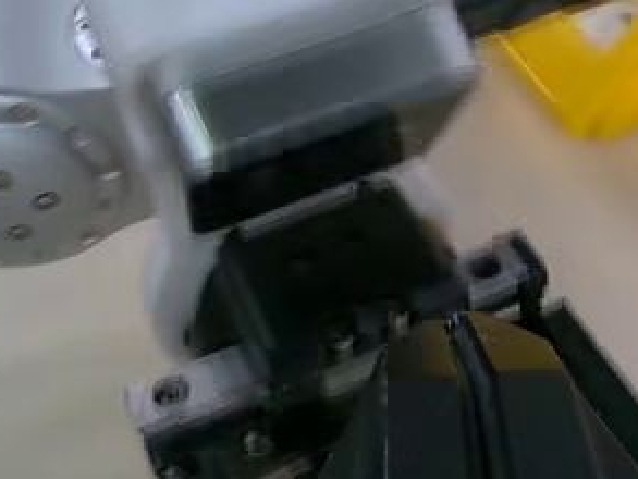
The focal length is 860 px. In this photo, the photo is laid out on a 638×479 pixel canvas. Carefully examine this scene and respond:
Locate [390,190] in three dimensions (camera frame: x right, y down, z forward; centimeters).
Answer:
(1.4, -0.9, 16.0)

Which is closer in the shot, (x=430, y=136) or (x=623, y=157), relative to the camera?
(x=430, y=136)

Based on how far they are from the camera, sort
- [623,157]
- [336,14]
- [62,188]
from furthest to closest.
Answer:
[623,157] → [62,188] → [336,14]

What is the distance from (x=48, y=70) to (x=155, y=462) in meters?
0.089

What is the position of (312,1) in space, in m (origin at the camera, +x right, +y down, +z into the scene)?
(-0.001, -0.033, 0.122)

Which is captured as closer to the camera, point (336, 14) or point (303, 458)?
point (336, 14)

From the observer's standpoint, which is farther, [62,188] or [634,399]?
[62,188]

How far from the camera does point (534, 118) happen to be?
332 millimetres

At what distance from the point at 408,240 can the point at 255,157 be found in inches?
1.47

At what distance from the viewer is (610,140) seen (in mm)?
321

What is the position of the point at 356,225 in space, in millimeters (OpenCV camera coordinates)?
(7, -2, 156)

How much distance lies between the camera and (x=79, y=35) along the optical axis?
203 millimetres

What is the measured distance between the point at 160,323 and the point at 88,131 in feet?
0.150

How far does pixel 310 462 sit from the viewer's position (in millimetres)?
168

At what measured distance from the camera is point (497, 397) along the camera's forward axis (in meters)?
0.071

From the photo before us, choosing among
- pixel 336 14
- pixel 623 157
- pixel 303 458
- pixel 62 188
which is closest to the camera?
pixel 336 14

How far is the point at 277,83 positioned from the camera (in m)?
0.126

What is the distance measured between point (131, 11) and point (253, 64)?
0.058 ft

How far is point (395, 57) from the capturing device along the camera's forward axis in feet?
0.422

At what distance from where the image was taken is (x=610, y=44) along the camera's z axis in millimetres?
314

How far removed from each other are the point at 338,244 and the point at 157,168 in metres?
0.033

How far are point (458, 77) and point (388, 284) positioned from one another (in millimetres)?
40

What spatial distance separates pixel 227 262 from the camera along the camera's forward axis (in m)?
0.154
